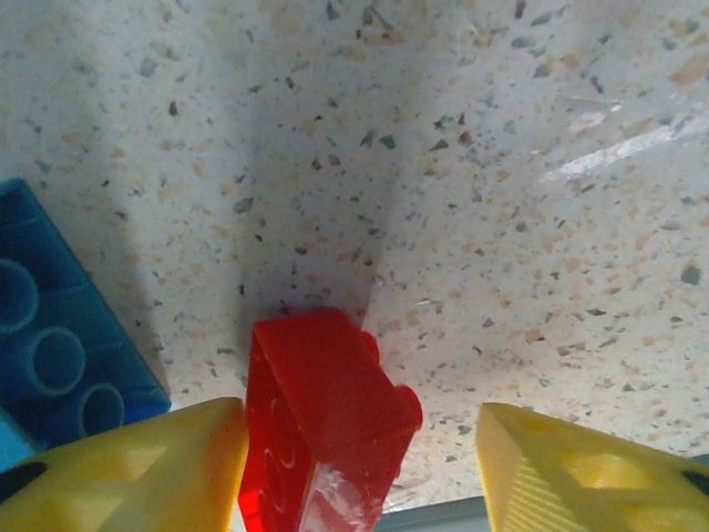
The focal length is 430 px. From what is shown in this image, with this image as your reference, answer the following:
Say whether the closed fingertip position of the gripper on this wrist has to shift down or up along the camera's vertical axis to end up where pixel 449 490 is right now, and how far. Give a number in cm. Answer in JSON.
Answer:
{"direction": "down", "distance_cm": 3.3}

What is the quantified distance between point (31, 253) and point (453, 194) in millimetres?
83

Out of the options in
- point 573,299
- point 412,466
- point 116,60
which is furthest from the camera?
point 412,466

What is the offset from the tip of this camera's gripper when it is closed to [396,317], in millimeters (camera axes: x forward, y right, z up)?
(1, 8, 23)

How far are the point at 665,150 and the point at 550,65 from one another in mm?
26

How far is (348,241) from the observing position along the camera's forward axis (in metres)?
0.085

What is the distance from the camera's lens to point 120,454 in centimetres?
7.1

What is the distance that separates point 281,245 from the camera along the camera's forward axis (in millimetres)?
86

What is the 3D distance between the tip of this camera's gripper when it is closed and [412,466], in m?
0.041

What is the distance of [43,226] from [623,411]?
0.451ft

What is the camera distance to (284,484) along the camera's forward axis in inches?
3.07

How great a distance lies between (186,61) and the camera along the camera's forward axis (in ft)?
0.225

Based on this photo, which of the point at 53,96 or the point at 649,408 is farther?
the point at 649,408

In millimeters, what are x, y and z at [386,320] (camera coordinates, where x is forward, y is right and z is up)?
(95, 7, -12)

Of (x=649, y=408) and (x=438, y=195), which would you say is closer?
(x=438, y=195)

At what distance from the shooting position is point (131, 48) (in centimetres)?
6.8

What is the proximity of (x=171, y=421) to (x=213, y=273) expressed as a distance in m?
0.030

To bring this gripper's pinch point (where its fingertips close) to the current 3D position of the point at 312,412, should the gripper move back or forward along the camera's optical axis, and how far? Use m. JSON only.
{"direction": "back", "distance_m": 0.024}

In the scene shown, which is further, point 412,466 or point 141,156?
point 412,466

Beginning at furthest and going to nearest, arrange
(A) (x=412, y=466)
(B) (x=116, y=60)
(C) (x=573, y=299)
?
(A) (x=412, y=466) → (C) (x=573, y=299) → (B) (x=116, y=60)

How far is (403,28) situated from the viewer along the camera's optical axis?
65 millimetres

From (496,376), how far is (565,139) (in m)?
0.056

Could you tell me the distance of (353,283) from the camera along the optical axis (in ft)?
0.295

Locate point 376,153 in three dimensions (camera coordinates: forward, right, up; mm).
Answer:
(75, 4, 19)

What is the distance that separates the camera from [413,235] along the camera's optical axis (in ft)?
0.274

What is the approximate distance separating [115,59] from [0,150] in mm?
30

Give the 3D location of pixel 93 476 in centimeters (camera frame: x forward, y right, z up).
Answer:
(6.6, -4.0, -3.2)
